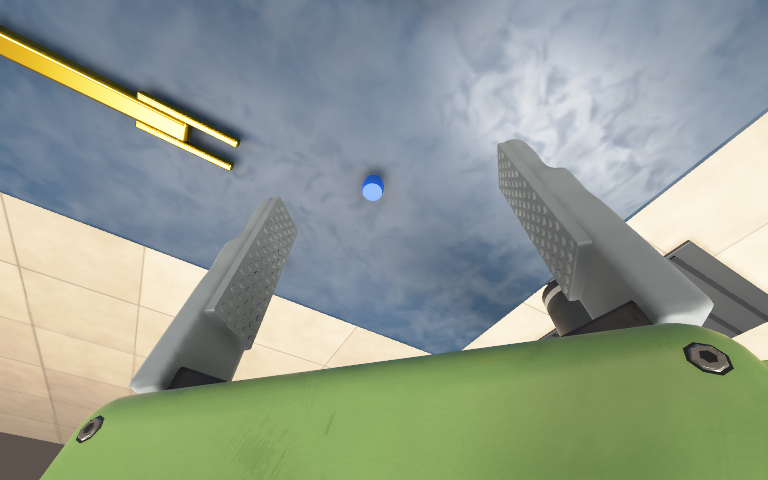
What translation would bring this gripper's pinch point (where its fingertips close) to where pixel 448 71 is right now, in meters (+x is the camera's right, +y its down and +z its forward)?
(0.054, -0.121, 0.115)

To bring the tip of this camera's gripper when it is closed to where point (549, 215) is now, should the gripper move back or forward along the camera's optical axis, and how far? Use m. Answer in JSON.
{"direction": "back", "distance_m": 0.056}

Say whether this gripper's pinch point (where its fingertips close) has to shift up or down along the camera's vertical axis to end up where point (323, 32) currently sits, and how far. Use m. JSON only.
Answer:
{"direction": "up", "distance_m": 0.146}

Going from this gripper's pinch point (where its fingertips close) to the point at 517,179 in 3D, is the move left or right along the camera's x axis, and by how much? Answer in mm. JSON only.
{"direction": "right", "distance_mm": 47}

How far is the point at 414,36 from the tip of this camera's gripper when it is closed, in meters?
0.18

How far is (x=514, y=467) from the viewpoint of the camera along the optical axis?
0.111 ft

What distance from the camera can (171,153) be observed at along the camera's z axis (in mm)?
314

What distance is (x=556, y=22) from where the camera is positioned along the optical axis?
237 millimetres

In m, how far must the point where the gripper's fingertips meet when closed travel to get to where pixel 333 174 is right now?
0.19

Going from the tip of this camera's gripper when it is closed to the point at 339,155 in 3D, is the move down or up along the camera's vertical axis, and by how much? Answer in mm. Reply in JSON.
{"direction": "up", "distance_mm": 63}

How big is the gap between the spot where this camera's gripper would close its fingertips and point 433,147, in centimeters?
17.6

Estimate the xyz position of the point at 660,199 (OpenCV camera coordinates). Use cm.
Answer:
(115.6, -16.9, 126.6)

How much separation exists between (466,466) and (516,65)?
0.979 feet

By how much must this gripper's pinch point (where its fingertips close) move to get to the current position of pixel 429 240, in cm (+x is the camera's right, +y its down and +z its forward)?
(5.4, 2.4, 22.4)

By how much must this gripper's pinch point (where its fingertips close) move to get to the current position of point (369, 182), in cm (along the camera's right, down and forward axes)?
(-1.6, -3.5, 16.0)

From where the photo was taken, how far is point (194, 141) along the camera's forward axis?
0.30 m

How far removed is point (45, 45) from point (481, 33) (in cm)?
36.9

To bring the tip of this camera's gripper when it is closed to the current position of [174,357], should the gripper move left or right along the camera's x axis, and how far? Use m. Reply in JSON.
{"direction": "left", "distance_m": 0.057}

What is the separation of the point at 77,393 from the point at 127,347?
1.06 meters

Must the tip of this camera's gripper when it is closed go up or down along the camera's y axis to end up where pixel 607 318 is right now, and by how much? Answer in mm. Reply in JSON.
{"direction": "down", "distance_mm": 39}
